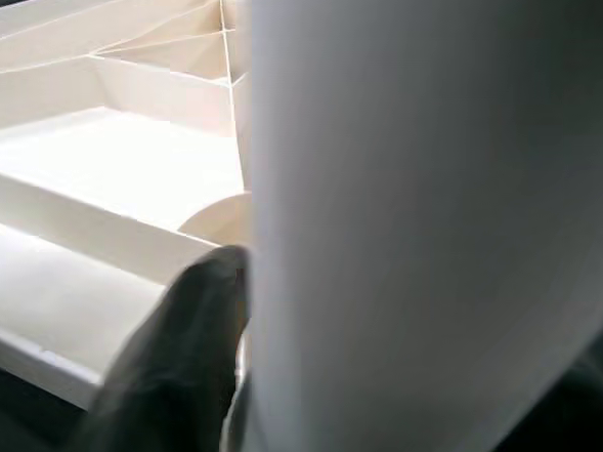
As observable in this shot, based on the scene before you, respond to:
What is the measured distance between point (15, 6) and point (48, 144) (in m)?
0.160

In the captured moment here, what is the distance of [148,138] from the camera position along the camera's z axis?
23.4 cm

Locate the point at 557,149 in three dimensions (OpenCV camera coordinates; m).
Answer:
(0.031, -0.009, 0.050)

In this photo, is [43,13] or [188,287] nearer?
[188,287]

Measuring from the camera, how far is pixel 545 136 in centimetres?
5.0

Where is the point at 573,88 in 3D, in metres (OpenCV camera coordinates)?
(0.032, -0.016, 0.048)

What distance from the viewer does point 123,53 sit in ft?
0.873

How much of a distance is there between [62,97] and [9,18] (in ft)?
0.335

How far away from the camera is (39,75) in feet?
0.806

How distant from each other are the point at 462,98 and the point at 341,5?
0.078 feet

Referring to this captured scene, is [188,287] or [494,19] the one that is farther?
[188,287]

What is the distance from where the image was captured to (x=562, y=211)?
0.173 ft

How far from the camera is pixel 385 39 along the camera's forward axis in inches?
2.18

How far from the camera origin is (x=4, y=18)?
0.287m

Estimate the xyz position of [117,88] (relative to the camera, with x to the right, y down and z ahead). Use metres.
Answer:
(-0.112, -0.083, 0.248)

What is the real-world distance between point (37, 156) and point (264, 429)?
0.693ft

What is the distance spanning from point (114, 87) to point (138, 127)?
0.103 ft

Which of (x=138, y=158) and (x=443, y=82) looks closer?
(x=443, y=82)

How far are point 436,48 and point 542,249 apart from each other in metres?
0.030

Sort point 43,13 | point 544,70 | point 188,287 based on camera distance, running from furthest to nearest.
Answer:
1. point 43,13
2. point 188,287
3. point 544,70

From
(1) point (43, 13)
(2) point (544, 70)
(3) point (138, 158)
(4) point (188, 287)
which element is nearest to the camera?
(2) point (544, 70)

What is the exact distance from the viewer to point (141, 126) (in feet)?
0.802

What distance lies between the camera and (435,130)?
52 millimetres
